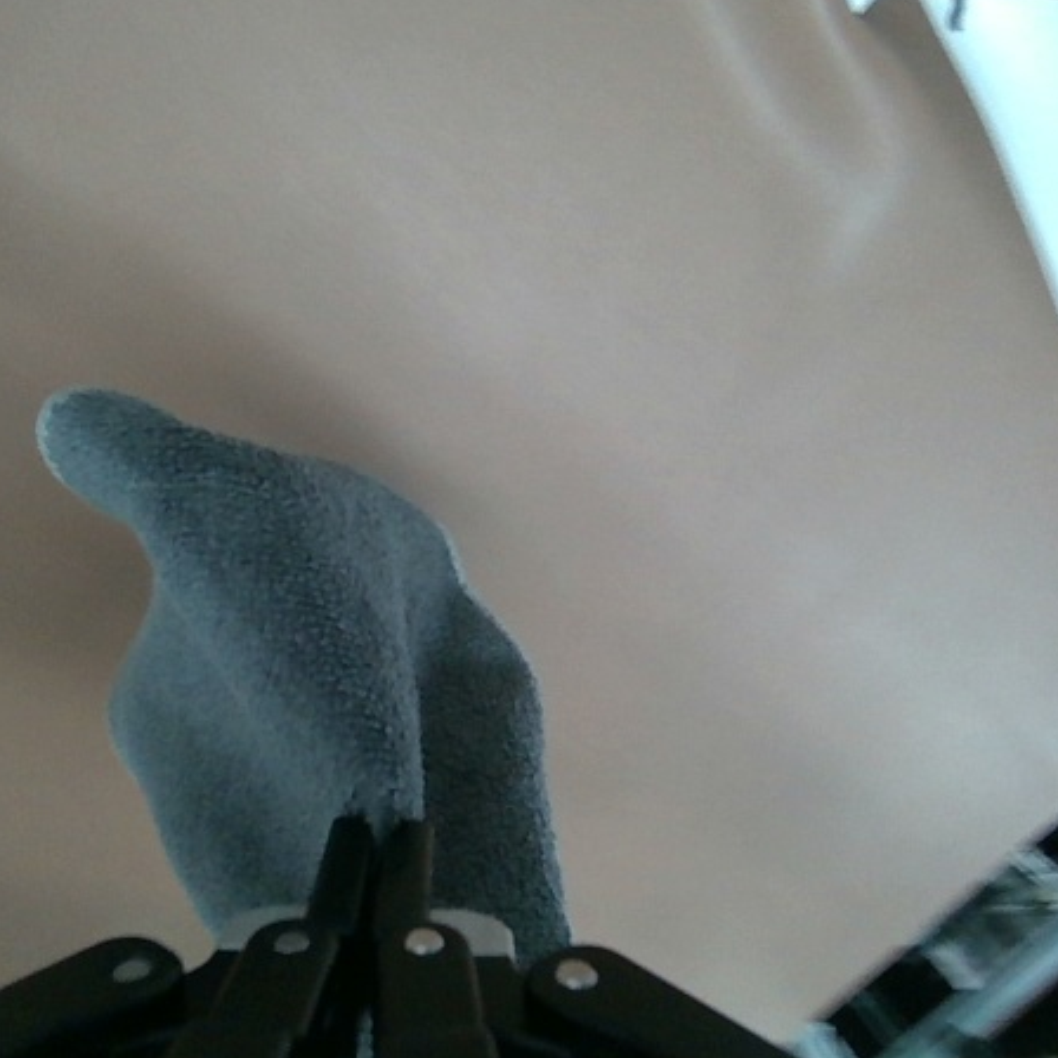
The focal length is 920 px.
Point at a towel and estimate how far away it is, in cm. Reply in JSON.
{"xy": [317, 669], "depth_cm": 16.0}
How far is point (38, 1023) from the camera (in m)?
0.099
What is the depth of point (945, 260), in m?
0.638
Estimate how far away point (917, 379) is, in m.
0.692
